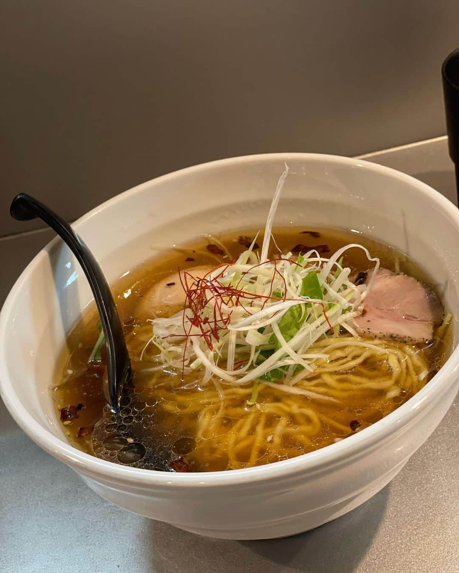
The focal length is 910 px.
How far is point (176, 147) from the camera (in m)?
0.52
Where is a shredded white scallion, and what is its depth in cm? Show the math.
Location: (264, 316)
Endpoints: (159, 356), (376, 271)
Span in the image = √((376 - 159)² + (356 - 271)²) = 233 px
Real span ≈ 10.0 cm
Depth = focal length · real span / span in the image = 910 · 10.0 / 233 = 39.1 cm
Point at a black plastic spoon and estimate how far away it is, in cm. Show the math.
Location: (97, 287)
Endpoints: (25, 193), (130, 380)
Span in the image = √((130 - 25)² + (380 - 193)²) = 214 px
Real span ≈ 9.3 cm
Depth = focal length · real span / span in the image = 910 · 9.3 / 214 = 39.5 cm
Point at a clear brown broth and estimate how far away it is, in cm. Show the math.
Location: (175, 402)
Endpoints: (54, 396), (447, 339)
Span in the image = √((447 - 54)² + (396 - 339)²) = 397 px
Real span ≈ 16.7 cm
Depth = focal length · real span / span in the image = 910 · 16.7 / 397 = 38.3 cm
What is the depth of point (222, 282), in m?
0.41
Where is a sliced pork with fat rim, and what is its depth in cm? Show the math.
Location: (399, 309)
Endpoints: (365, 302), (442, 318)
Span in the image = √((442 - 365)² + (318 - 302)²) = 79 px
Real span ≈ 3.4 cm
Depth = focal length · real span / span in the image = 910 · 3.4 / 79 = 39.2 cm
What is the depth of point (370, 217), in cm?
42.2
